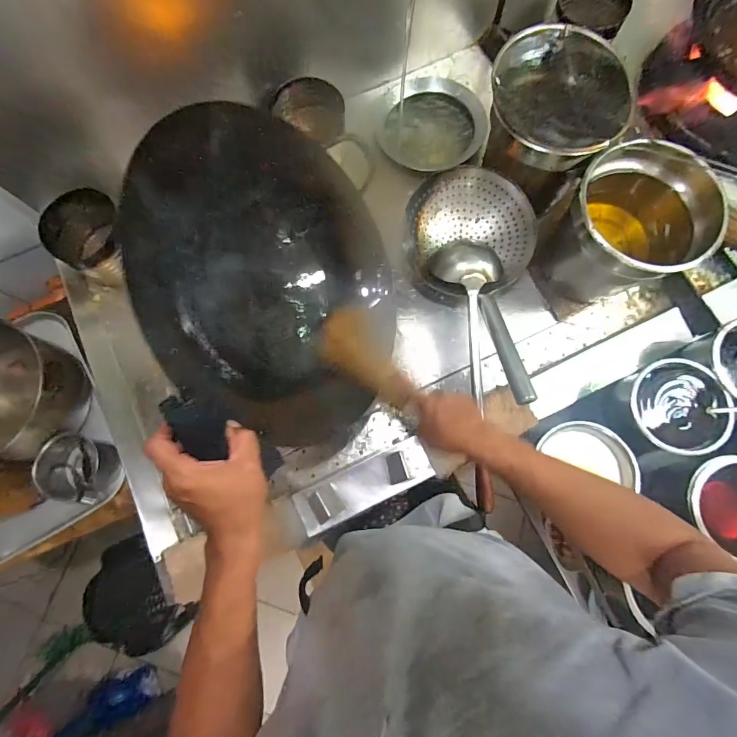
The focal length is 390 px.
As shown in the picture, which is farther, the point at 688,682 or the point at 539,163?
the point at 539,163

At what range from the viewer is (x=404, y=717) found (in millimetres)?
214

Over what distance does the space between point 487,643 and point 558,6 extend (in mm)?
1194

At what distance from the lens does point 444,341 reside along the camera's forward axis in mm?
817

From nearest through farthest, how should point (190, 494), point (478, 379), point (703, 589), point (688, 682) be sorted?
point (688, 682) → point (703, 589) → point (190, 494) → point (478, 379)

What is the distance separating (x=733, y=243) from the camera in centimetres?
79.5

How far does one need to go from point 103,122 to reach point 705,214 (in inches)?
46.77

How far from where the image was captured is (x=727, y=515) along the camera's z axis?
60.9cm

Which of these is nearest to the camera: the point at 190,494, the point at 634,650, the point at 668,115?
the point at 634,650

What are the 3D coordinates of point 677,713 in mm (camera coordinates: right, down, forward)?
(130, 145, 162)

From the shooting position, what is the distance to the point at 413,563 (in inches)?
14.46

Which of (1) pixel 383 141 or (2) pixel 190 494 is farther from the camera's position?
(1) pixel 383 141

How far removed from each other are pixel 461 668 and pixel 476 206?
0.77m

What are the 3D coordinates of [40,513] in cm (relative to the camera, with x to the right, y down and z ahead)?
(-68.5, 30.2, 80.7)

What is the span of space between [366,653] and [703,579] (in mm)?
243

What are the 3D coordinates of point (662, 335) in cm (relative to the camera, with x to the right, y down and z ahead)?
(59.7, -6.6, 78.3)

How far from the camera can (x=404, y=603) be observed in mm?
313

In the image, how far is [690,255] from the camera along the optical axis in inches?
26.52

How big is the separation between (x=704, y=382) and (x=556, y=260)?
1.140 feet

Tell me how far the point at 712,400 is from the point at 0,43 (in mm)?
1370

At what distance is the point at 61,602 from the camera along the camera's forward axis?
139.5 centimetres

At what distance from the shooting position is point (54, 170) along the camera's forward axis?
852 millimetres
